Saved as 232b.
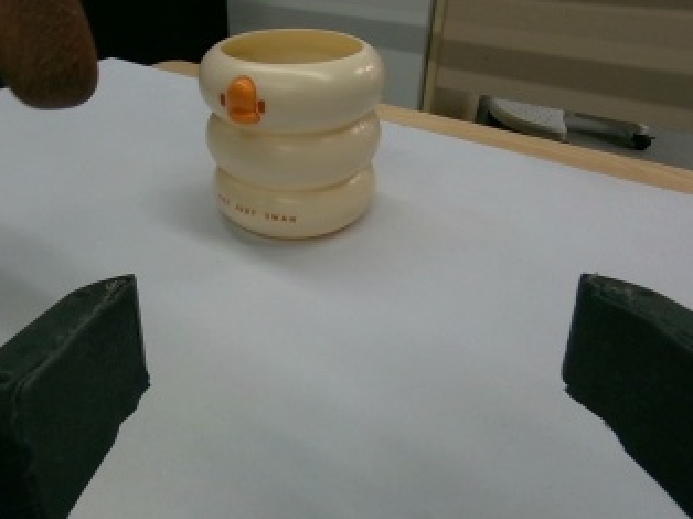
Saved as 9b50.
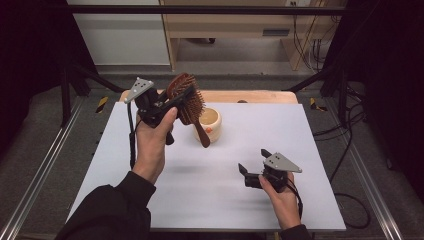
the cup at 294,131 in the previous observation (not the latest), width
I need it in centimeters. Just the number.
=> 9.7
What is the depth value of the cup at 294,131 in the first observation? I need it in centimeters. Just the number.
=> 24.3
